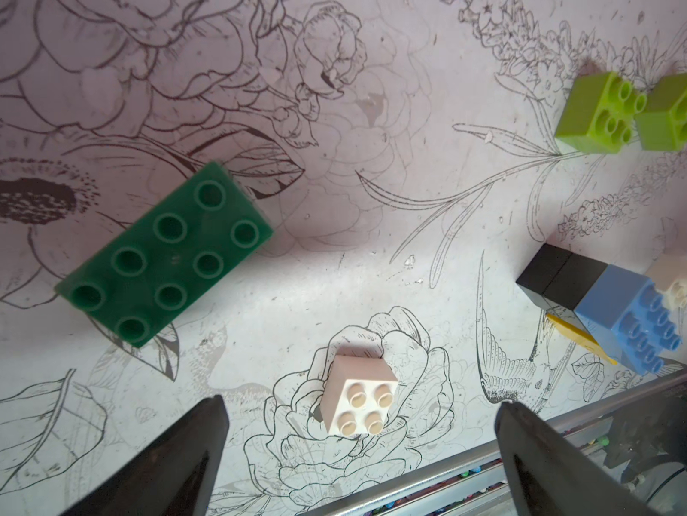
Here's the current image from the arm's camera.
**Question:** Would the dark green brick near [166, 255] need a longer hook than the black brick near [558, 277] to pull it in to the camera?
**Answer:** No.

**Question:** To focus on the dark green brick near [166, 255] instead of the black brick near [558, 277], should a photographer set the lens farther or nearer?
**Answer:** Nearer.

**Question:** Taking x to grow rightward, would the offset dx = x_object - x_centre for the dark green brick near [166, 255] be positive or negative?
**Answer:** Negative.

**Question:** If a visual-servo error is the dark green brick near [166, 255]'s pixel position minus the black brick near [558, 277]'s, does the x part of that error point left or right?
**Answer:** Left.

